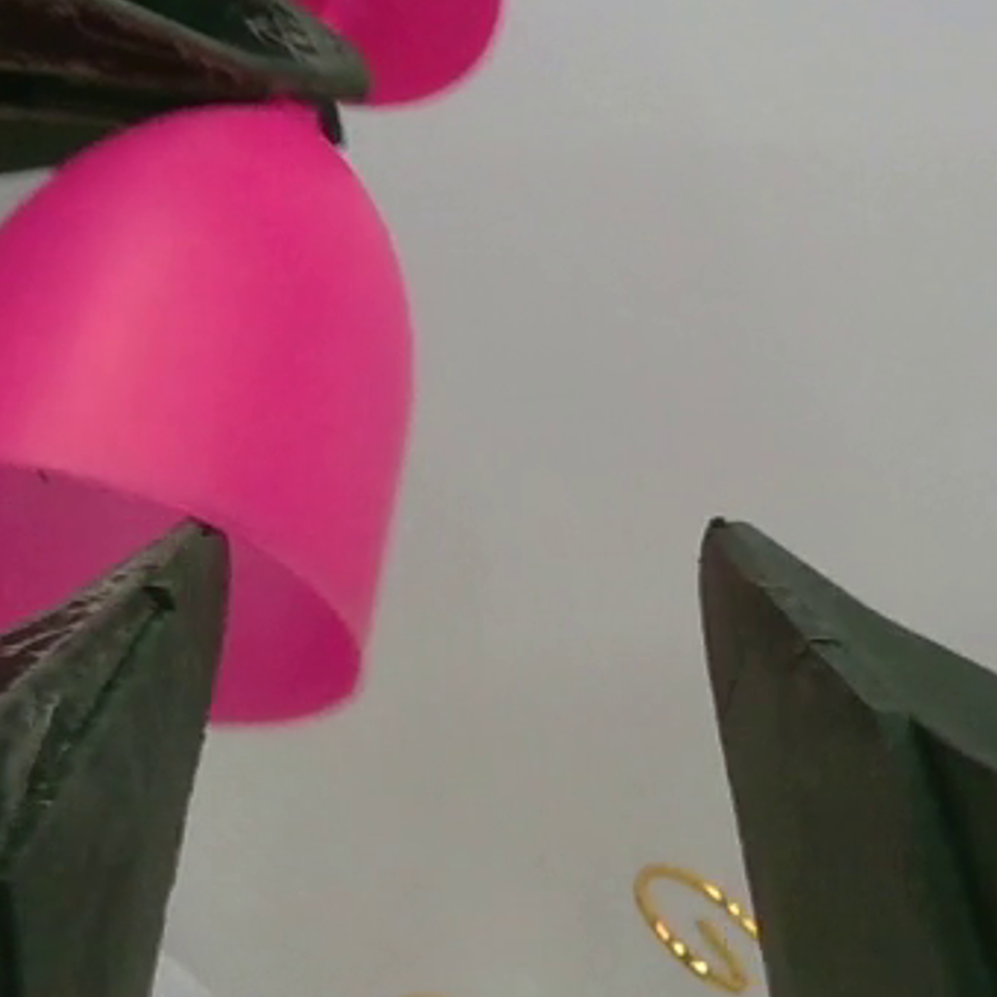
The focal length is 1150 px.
- What's the distance from the claw tips to the gold spiral located at (731, 969)? A rough figure will do.
- About 17 inches
